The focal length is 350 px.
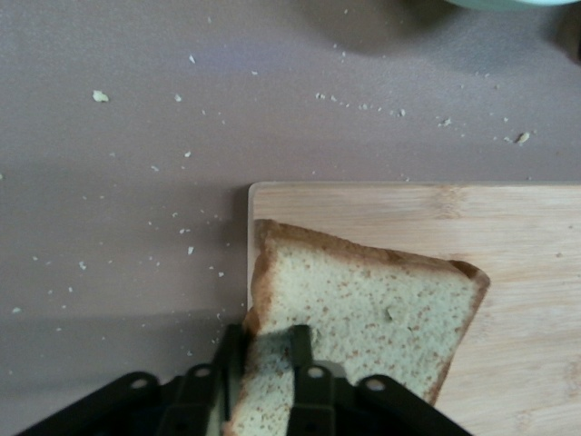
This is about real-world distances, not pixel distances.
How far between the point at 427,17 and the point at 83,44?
0.149m

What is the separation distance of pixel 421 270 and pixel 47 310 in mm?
170

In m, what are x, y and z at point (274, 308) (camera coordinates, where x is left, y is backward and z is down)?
(0.008, -0.146, 0.037)

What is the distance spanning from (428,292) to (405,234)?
3.0 centimetres

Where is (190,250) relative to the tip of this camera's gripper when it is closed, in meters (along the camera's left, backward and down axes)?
(0.038, -0.002, -0.045)

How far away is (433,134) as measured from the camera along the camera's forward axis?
178 mm

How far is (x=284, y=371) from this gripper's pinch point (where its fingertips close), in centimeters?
1.4

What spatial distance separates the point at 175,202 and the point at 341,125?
0.085 metres

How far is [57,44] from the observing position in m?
0.135

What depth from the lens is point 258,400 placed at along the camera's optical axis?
0.154m

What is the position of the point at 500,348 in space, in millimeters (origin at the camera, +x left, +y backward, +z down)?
(-123, -206, 76)

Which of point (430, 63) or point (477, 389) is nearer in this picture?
point (430, 63)

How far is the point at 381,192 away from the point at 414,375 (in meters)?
0.091

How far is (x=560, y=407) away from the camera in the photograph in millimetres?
231

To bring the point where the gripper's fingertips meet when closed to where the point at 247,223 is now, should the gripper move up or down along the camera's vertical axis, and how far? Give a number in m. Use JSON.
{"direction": "up", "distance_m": 0.058}

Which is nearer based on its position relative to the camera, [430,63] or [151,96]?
[151,96]

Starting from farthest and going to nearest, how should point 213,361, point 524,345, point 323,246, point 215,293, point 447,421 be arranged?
point 524,345
point 215,293
point 323,246
point 213,361
point 447,421

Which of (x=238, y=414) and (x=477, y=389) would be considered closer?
(x=238, y=414)

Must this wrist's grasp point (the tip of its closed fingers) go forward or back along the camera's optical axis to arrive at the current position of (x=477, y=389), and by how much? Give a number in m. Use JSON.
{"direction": "forward", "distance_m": 0.047}

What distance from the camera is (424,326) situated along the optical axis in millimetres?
164

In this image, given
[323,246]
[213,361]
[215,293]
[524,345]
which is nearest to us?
[213,361]

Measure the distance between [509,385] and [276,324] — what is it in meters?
0.168

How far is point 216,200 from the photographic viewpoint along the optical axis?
0.162 metres

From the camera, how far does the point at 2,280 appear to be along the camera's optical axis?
15.1 centimetres

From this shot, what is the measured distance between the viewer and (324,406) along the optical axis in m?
0.095

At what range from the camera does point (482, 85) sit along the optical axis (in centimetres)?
17.7

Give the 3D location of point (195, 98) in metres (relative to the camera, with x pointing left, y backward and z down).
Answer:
(0.042, -0.150, -0.052)
